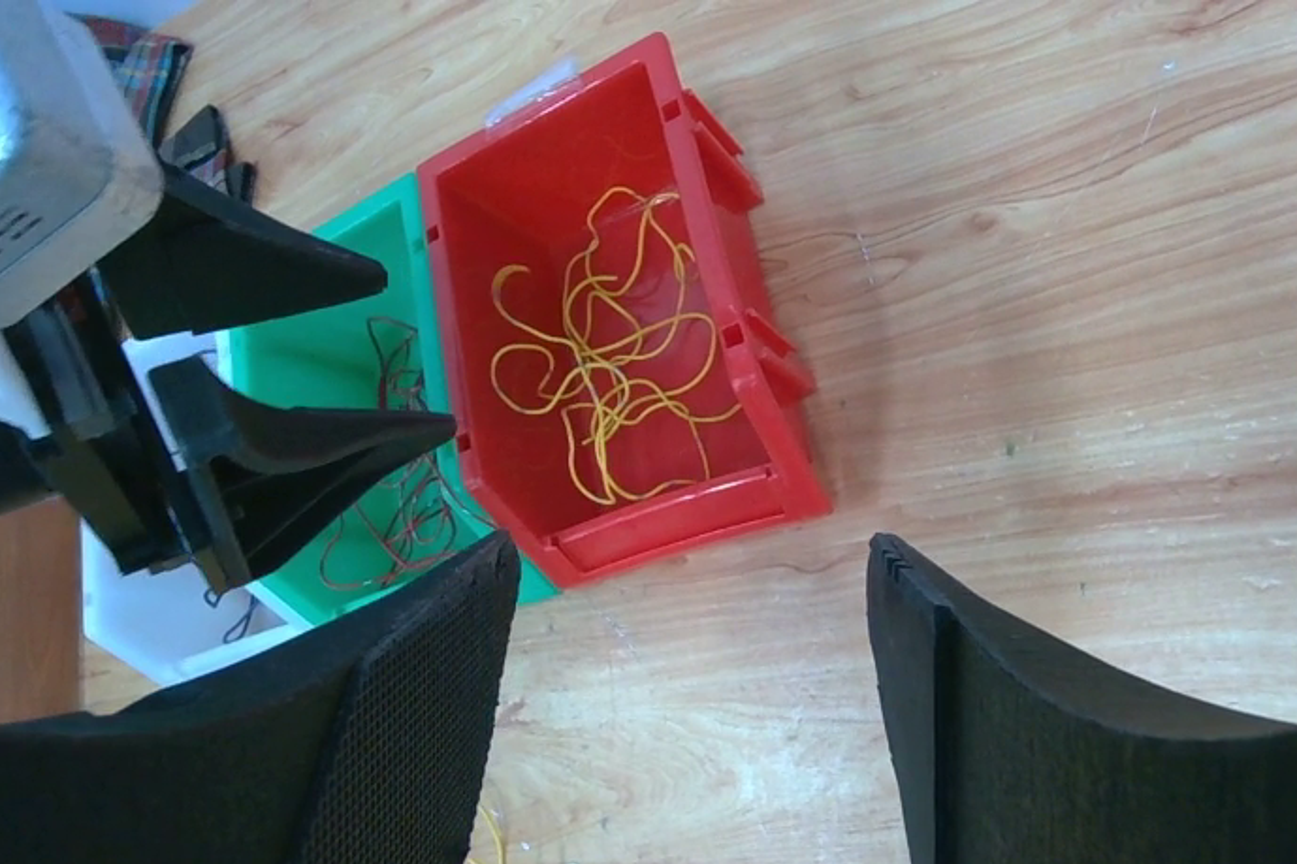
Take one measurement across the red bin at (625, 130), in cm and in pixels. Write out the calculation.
True size ≈ 18.0 cm
Edges: (546, 98), (673, 551)
Size in pixels = √((673 − 546)² + (551 − 98)²) = 470 px
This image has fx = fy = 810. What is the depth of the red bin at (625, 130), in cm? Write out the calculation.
Depth = focal length × true size / size in pixels = 810 × 18.0 / 470 = 31.0 cm
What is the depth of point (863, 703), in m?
0.305
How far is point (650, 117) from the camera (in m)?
0.324
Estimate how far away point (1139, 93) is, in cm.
29.4
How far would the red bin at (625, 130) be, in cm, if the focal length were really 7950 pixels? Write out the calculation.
Depth = focal length × true size / size in pixels = 7950 × 18.0 / 470 = 304.5 cm
